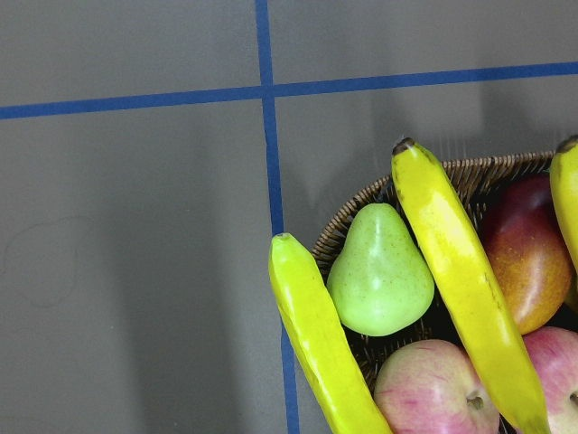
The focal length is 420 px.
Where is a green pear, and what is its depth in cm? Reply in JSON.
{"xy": [380, 280], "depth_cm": 27.5}
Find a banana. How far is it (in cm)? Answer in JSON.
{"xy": [442, 226], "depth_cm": 27.1}
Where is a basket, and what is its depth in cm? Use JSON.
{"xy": [479, 178], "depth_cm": 31.4}
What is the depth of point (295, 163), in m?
0.343
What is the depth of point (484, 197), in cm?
33.2
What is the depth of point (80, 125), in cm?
34.2
